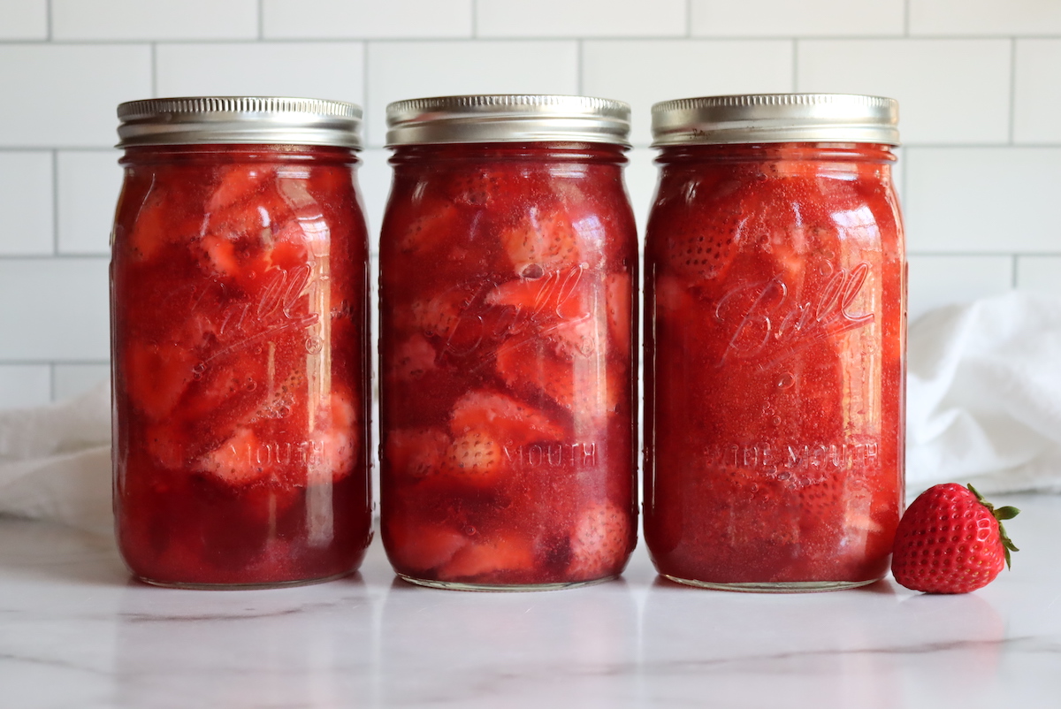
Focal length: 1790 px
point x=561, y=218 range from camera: 64 cm
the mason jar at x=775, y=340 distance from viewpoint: 64 cm
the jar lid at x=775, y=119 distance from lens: 64 cm
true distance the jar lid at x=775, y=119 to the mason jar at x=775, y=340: 8 cm
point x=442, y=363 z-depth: 65 cm
